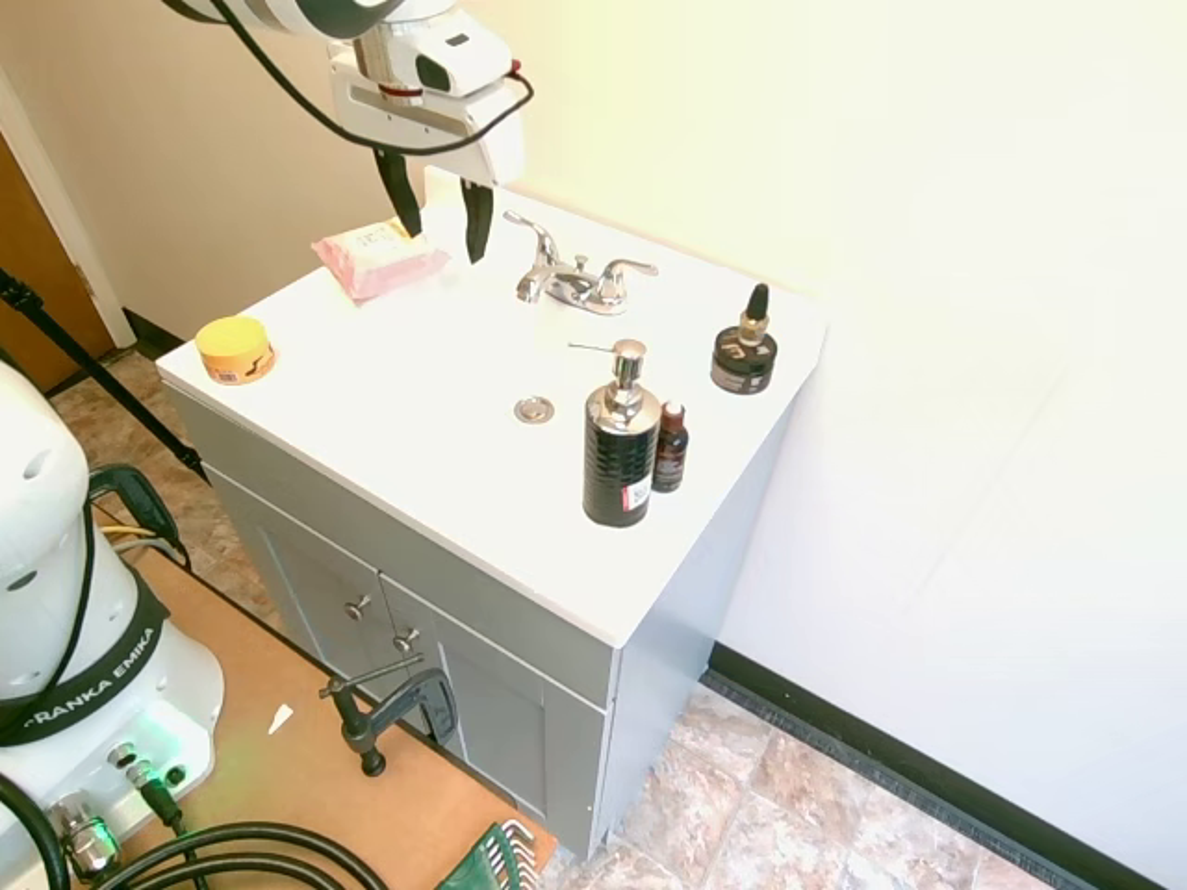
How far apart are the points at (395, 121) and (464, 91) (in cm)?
10.6
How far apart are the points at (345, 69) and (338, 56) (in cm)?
1.1
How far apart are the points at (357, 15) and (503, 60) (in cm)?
13.1
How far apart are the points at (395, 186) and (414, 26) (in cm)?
18.0
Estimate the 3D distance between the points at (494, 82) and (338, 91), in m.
0.176
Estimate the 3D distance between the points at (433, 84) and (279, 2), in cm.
12.6
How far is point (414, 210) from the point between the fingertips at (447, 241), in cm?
4.6
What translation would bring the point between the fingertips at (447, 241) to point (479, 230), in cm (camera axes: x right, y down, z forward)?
3.9, 0.3, -4.8
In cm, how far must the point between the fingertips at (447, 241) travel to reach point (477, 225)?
6.8
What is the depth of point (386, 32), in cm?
55.5
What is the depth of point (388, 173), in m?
0.707
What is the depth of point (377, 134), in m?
0.669
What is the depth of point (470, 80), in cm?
55.9
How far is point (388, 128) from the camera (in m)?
0.655
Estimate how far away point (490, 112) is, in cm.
57.9
